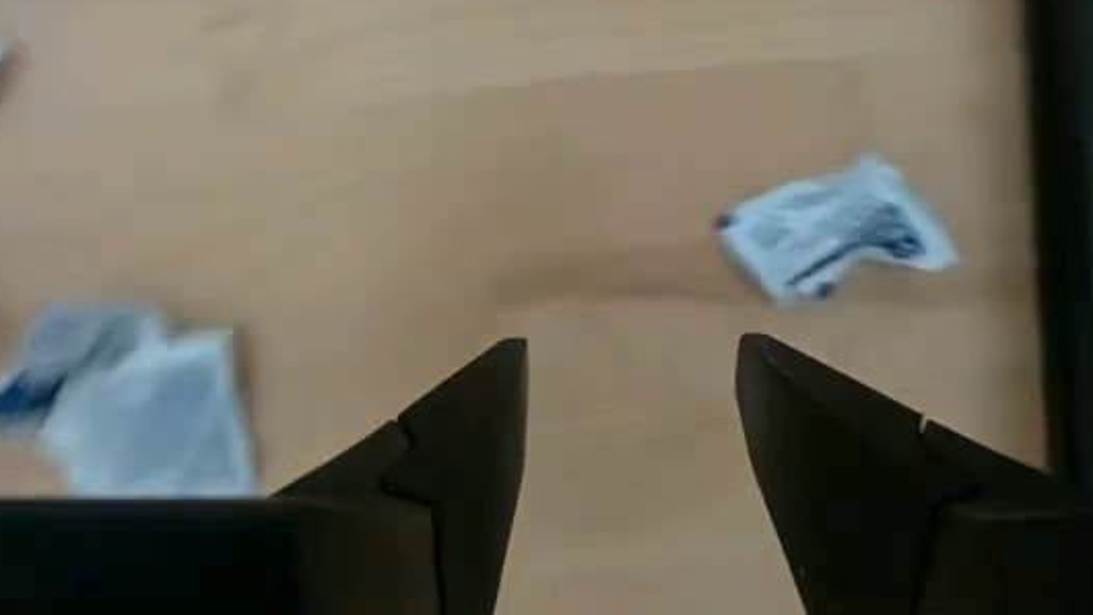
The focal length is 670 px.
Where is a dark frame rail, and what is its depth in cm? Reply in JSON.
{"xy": [1087, 182], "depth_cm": 18.4}
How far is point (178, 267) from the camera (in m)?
0.184
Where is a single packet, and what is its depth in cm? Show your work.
Position in the image: (836, 228)
Edges: (738, 269), (924, 206)
Apparent size = sqrt((924 - 738)^2 + (269 - 206)^2) = 196 px
True size ≈ 5.6 cm
Distance = focal length * true size / apparent size = 670 * 5.6 / 196 = 19.1 cm
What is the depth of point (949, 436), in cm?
7.0
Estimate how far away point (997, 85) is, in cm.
18.9
